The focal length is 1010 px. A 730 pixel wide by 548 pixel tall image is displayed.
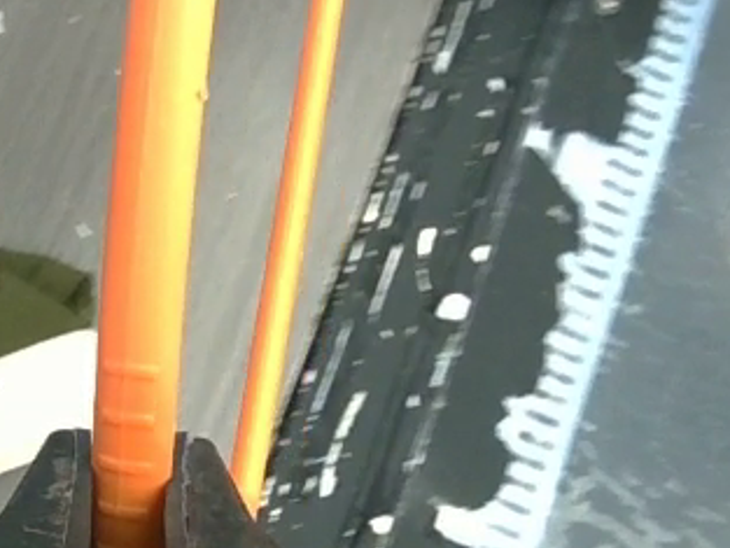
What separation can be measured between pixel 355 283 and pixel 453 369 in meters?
0.060

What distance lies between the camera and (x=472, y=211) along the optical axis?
19.97 inches

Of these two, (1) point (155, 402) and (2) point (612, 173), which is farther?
(2) point (612, 173)

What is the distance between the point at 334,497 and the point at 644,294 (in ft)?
0.598

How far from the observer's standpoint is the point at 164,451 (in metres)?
0.113

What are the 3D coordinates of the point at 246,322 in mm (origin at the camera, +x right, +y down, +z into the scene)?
(-55, 22, 462)

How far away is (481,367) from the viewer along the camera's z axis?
0.490 metres

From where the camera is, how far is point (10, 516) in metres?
0.100

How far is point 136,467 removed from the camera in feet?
0.365

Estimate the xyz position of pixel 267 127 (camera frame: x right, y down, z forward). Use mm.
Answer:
(-48, -69, 485)

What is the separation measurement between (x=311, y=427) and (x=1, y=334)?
0.151 meters

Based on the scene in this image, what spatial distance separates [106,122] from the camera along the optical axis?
0.460 meters

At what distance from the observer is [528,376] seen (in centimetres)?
49.6

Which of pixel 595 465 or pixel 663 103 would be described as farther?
pixel 663 103

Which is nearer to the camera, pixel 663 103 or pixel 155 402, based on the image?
pixel 155 402

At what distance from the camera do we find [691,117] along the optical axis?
21.80 inches

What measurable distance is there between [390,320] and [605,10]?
19.7 cm

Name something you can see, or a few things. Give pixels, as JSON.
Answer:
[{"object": "orange hanger", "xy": [176, 124]}]
